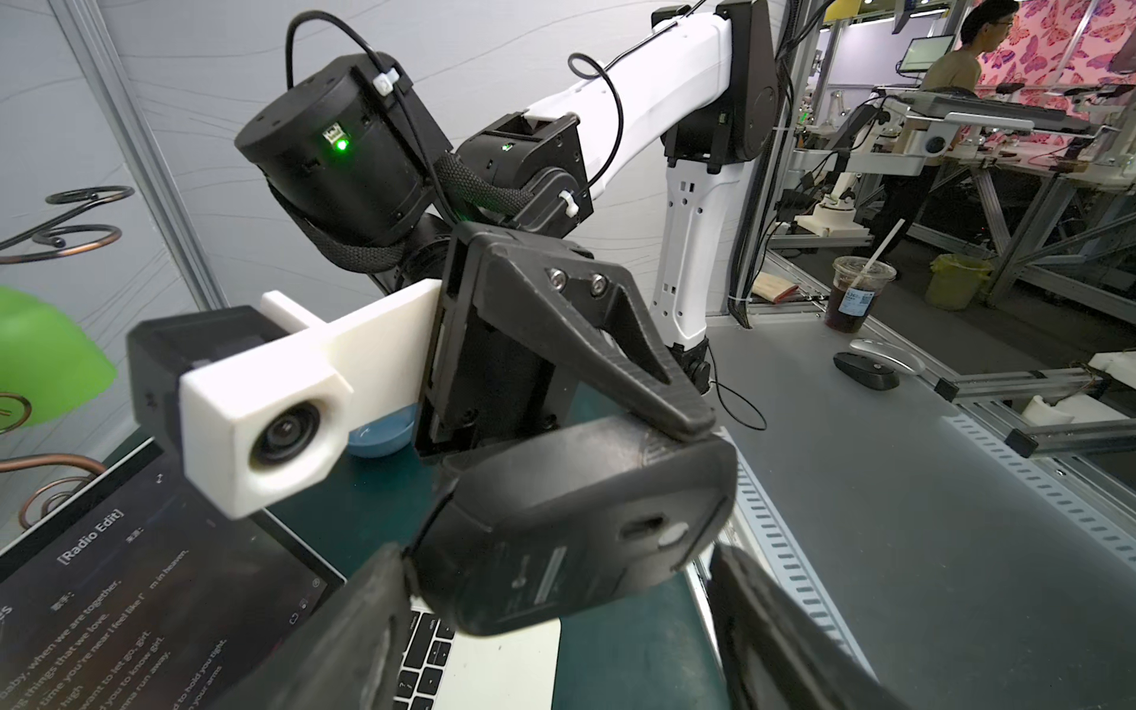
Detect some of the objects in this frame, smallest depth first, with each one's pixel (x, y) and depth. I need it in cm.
laptop: [136, 591], 26.9 cm
clear plastic lid: [847, 269], 78.3 cm
plastic drink cup: [852, 296], 78.3 cm

